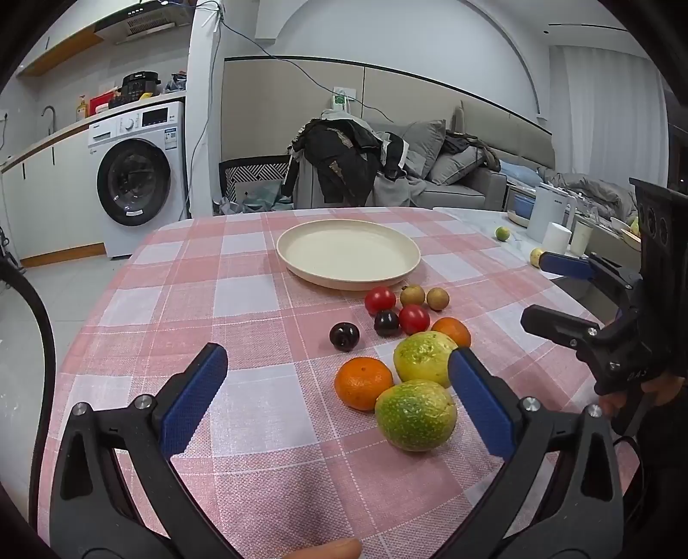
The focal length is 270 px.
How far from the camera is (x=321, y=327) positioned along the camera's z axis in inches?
9.77

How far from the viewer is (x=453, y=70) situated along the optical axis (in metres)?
1.686

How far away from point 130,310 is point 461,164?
1784 millimetres

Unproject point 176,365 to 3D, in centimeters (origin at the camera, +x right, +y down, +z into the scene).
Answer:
(-13.7, 8.2, 18.7)

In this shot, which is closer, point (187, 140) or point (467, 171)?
point (187, 140)

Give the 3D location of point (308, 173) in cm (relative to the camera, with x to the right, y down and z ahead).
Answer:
(-13.8, -46.7, 122.0)

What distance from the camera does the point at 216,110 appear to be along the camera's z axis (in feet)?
4.075

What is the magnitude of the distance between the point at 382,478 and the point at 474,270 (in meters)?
0.325

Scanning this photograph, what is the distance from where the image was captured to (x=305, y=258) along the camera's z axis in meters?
0.354

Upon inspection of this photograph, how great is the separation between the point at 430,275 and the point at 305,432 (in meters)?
0.263

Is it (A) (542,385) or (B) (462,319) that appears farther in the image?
(B) (462,319)

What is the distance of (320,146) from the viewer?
1082mm

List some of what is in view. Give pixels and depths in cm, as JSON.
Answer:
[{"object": "green-yellow fruit", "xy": [416, 415], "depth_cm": 12.6}, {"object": "table", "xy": [241, 297], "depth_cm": 28.0}, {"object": "cream plate", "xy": [348, 253], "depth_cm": 37.6}]

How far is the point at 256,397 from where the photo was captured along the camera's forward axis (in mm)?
173

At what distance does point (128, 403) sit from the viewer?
14.1 cm

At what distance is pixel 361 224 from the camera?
43.2cm

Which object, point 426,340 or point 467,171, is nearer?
point 426,340

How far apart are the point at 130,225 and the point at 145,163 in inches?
13.25
